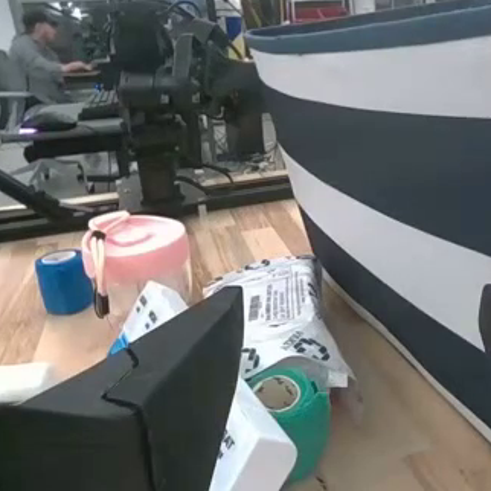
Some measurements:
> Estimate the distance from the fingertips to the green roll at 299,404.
about 0.194 metres
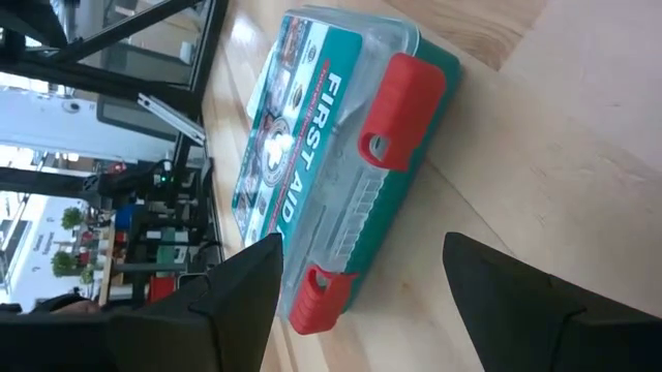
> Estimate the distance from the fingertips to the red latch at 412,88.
about 0.055 metres
